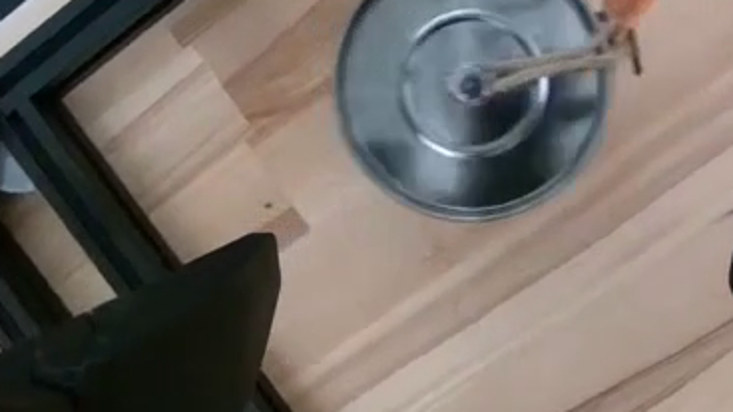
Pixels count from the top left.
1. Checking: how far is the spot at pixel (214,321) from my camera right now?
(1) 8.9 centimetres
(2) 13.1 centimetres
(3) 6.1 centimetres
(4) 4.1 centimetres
(1) 8.9 centimetres
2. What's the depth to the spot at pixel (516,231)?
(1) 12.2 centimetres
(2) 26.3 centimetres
(2) 26.3 centimetres
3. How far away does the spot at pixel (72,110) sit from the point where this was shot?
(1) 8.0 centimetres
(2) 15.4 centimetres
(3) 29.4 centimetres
(3) 29.4 centimetres
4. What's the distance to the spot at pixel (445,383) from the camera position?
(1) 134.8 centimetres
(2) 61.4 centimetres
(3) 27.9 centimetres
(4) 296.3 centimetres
(3) 27.9 centimetres
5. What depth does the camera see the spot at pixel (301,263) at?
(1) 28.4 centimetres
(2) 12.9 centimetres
(1) 28.4 centimetres
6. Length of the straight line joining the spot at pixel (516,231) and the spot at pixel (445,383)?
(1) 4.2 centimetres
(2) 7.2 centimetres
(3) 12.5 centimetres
(2) 7.2 centimetres
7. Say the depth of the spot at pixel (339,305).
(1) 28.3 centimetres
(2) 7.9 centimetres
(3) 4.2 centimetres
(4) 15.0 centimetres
(1) 28.3 centimetres
